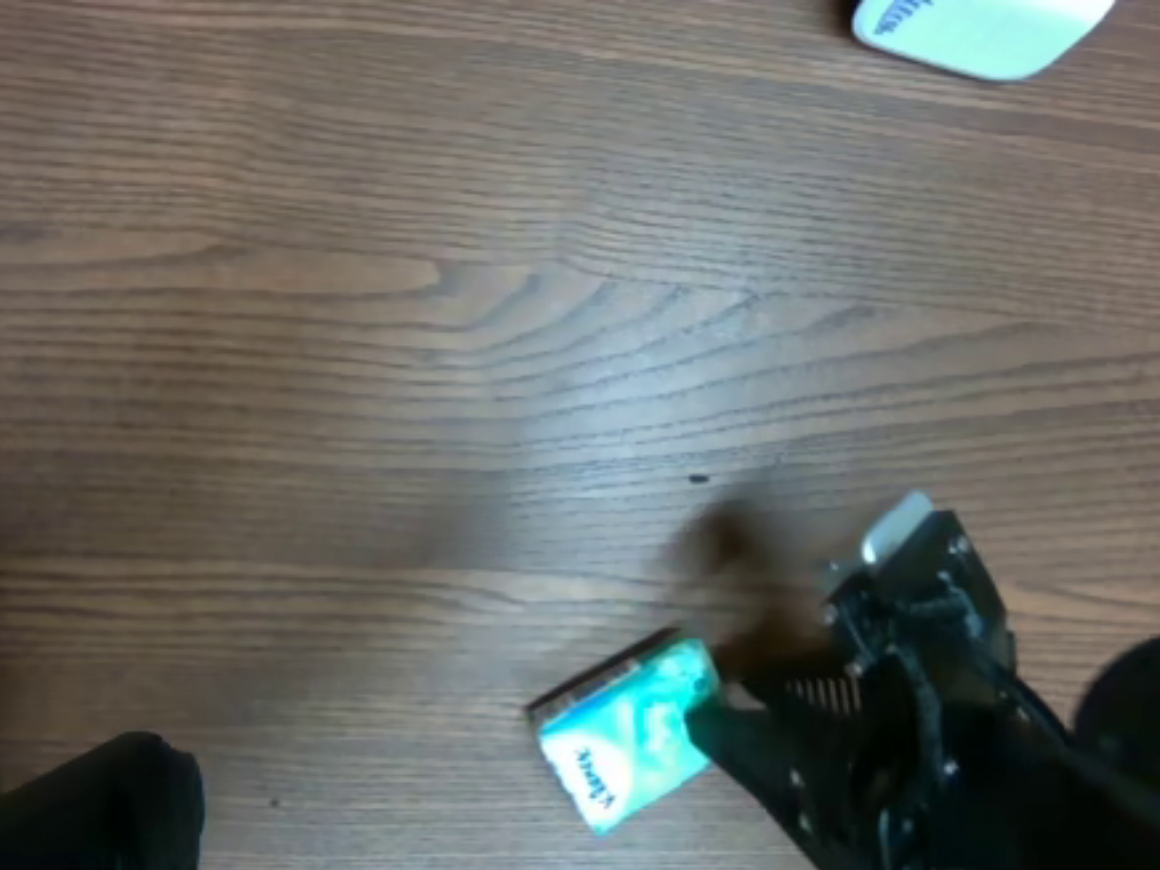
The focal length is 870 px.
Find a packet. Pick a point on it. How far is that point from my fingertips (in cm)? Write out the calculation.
Where the fingertips would meet: at (593, 787), depth ~ 9.5 cm
Packet: at (623, 746), depth ~ 34.0 cm
Ahead = object depth - fingertip depth = 34.0 - 9.5 = 24.5 cm
Right of the fingertips ~ 1.0 cm
Down from the fingertips ~ 7.0 cm
Total distance = sqrt(ahead**2 + right**2 + down**2) = sqrt(24.5**2 + 1.0**2 + 7.0**2) = 25.5 cm
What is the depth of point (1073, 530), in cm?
40.4
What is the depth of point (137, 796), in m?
0.09
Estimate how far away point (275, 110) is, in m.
0.33
